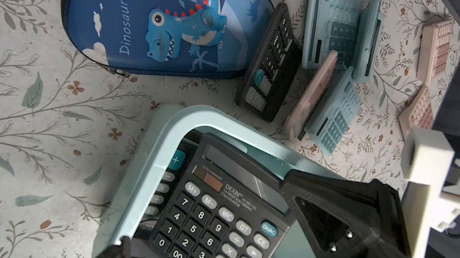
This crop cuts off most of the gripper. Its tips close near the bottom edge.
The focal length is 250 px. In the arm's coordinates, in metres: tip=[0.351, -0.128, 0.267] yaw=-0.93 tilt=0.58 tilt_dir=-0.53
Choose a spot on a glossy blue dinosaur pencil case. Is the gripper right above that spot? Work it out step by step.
Glossy blue dinosaur pencil case: at (167, 22)
Spot straight below the gripper: (169, 154)
Gap right in the picture ~ 0.033 m
Gap up in the picture ~ 0.093 m
Picture right, in the arm's axes = (cos(yaw), sin(yaw)) = (cos(-0.93), sin(-0.93)) = (0.598, -0.802)
Picture up, in the arm's axes = (-sin(yaw), cos(yaw)) = (0.802, 0.598)
Move = gap right * picture right + gap up * picture up = 0.033 * (0.598, -0.802) + 0.093 * (0.802, 0.598) = (0.094, 0.029) m
Target = tip + move = (0.351, -0.128) + (0.094, 0.029) = (0.445, -0.099) m
Length of the move = sqrt(0.094**2 + 0.029**2) = 0.098 m
Lined up (within 0.02 m)? 0.098 >= 0.02, so no
